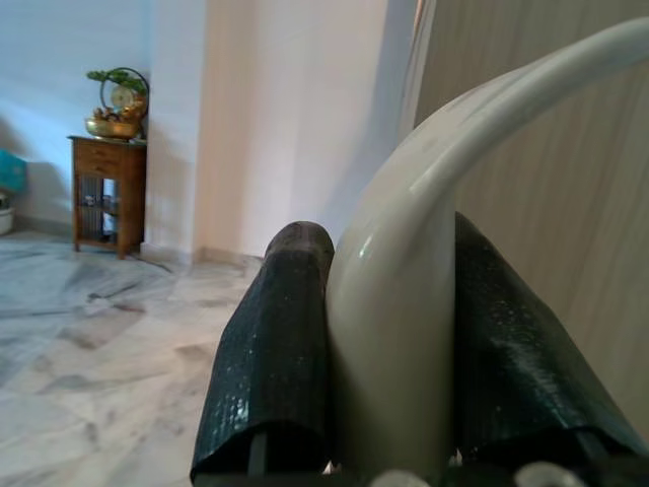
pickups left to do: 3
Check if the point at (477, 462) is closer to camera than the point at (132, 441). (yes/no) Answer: yes
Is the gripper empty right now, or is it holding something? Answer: holding something
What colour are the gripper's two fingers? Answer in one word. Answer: black
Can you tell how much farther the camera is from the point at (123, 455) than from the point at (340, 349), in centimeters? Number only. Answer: 94.7
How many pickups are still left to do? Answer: 3 pickups
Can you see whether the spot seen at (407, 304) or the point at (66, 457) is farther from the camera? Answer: point at (66, 457)
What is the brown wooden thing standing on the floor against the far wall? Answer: a small cabinet
